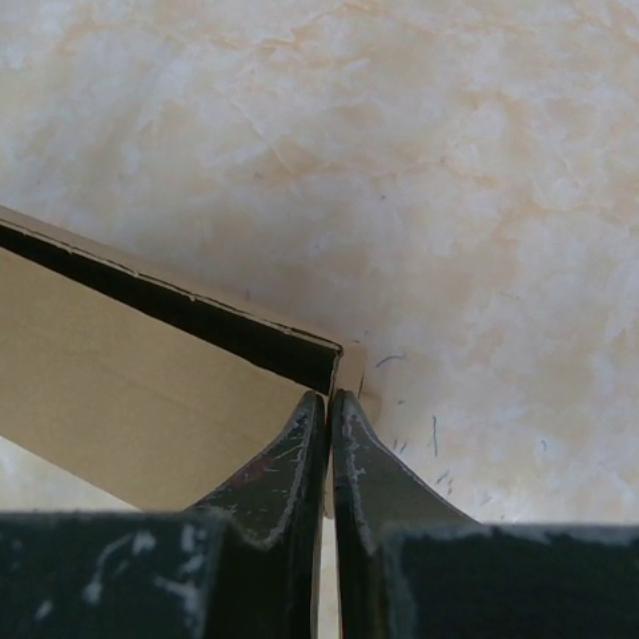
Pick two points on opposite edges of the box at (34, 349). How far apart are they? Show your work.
True span ≈ 7.6 cm
Endpoints: (1, 435), (78, 236)
Span in pixels = √((78 - 1)² + (435 - 236)²) = 213 px
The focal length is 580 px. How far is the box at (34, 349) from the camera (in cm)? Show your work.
Depth = focal length × true span / span in pixels = 580 × 7.6 / 213 = 20.7 cm
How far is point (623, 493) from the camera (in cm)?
34.4
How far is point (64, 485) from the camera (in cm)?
38.4
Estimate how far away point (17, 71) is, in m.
0.430
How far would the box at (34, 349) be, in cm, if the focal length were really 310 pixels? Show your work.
Depth = focal length × true span / span in pixels = 310 × 7.6 / 213 = 11.1 cm
